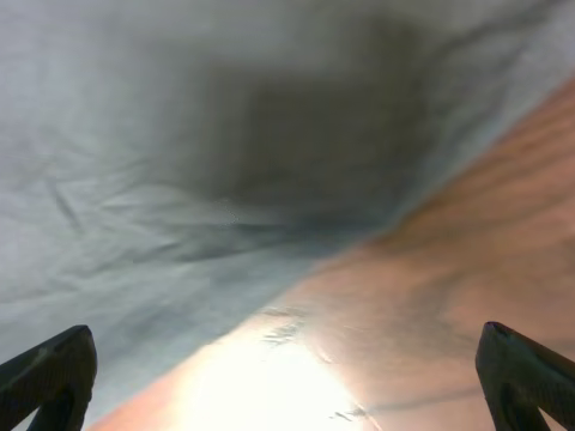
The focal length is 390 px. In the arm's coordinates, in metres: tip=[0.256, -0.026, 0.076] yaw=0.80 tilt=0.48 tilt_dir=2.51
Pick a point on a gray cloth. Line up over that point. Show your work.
Gray cloth: pixel (162, 145)
Spot straight below the gripper: (297, 297)
Gap right in the picture: about -0.066 m
Gap up in the picture: about 0.072 m
Picture right, in the arm's axes = (cos(yaw), sin(yaw)) = (cos(0.80), sin(0.80)) = (0.697, 0.717)
Picture up, in the arm's axes = (-sin(yaw), cos(yaw)) = (-0.717, 0.697)
Move = gap right * picture right + gap up * picture up = -0.066 * (0.697, 0.717) + 0.072 * (-0.717, 0.697) = (-0.098, 0.003) m
Target = tip + move = (0.256, -0.026) + (-0.098, 0.003) = (0.158, -0.023) m
Length of the move = sqrt((-0.098)^2 + 0.003^2) = 0.098 m
Lined up to begin with (within 0.02 m)? 0.098 >= 0.02, so no
